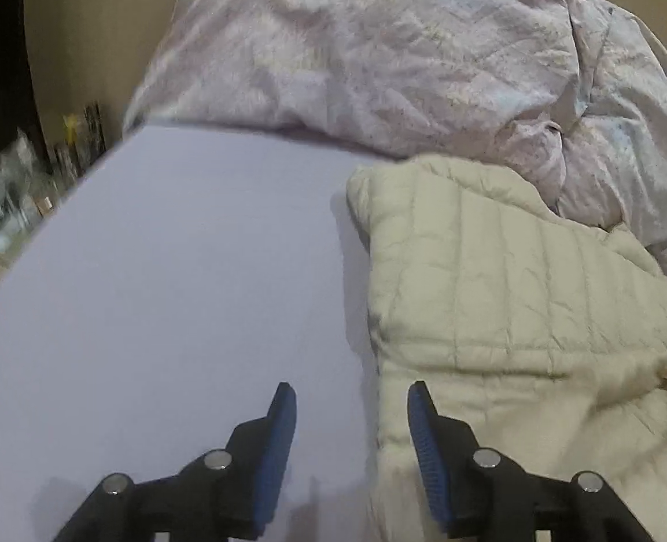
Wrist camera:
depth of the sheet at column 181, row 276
10.3 inches or so.

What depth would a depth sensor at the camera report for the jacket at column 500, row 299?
The camera is 9.6 inches from the jacket at column 500, row 299.

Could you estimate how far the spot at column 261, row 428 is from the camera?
The camera is 3.5 inches from the spot at column 261, row 428.

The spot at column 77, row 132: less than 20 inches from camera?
No.

